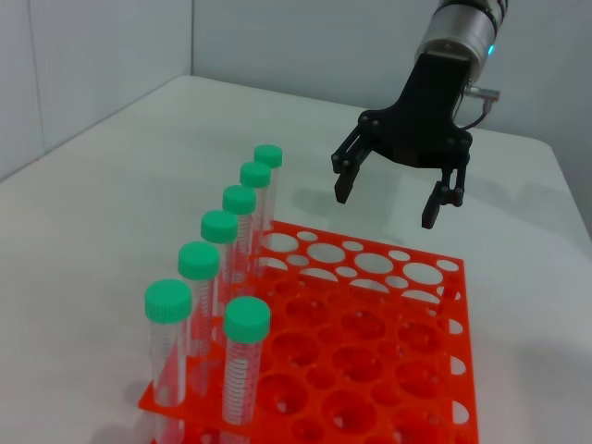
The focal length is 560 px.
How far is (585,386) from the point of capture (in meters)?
0.42

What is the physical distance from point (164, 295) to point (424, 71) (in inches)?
13.26

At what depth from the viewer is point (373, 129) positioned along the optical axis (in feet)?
1.58

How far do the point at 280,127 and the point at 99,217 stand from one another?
331 millimetres

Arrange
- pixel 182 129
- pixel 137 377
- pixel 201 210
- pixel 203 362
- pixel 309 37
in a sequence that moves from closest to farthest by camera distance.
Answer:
pixel 203 362, pixel 137 377, pixel 201 210, pixel 182 129, pixel 309 37

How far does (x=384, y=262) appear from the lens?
1.688 feet

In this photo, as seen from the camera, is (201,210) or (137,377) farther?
(201,210)

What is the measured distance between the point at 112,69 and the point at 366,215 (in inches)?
14.63

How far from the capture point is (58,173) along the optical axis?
0.59 metres

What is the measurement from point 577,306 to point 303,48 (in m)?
0.57

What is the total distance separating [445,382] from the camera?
32.2cm

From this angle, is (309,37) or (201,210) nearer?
(201,210)

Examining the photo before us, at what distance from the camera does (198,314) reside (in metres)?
0.31

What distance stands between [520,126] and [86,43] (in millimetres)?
631

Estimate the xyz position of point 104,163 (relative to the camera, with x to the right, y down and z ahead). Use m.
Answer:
(-0.203, -0.067, 0.621)

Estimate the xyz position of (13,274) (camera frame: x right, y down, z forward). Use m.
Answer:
(-0.216, 0.039, 0.444)

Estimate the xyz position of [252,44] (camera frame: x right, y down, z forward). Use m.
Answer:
(-0.060, -0.287, 0.903)

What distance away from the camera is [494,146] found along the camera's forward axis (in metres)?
0.82

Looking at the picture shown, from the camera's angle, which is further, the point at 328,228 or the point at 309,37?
the point at 309,37

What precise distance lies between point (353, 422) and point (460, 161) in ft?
0.83

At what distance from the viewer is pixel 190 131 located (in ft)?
2.39

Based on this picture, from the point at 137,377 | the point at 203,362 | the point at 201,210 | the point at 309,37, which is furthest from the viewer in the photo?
the point at 309,37

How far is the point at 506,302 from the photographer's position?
0.49 m
